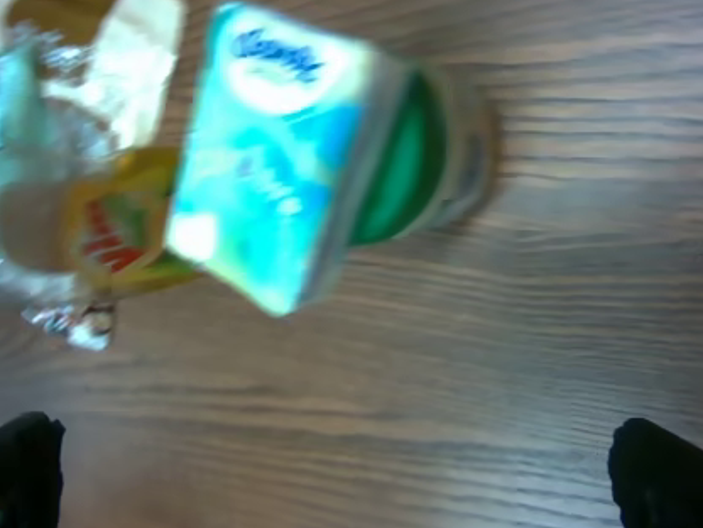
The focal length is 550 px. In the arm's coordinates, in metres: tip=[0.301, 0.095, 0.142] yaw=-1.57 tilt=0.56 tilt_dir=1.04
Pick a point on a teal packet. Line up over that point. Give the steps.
Teal packet: pixel (305, 87)
Spot straight below the gripper: (526, 280)
Offset right in the picture ≈ -0.035 m
Offset up in the picture ≈ 0.066 m
Picture right, in the arm's axes = (cos(yaw), sin(yaw)) = (cos(-1.57), sin(-1.57)) = (0.001, -1.000)
Picture up, in the arm's axes = (-sin(yaw), cos(yaw)) = (1.000, 0.001)
Move = offset right · picture right + offset up · picture up = -0.035 · (0.001, -1.000) + 0.066 · (1.000, 0.001) = (0.066, 0.035) m
New position = tip + move = (0.301, 0.095) + (0.066, 0.035) = (0.367, 0.130) m
Length of the move = √(0.066² + 0.035²) = 0.075 m
Lined up to begin with (within 0.02 m)? 0.075 ≥ 0.02, so no
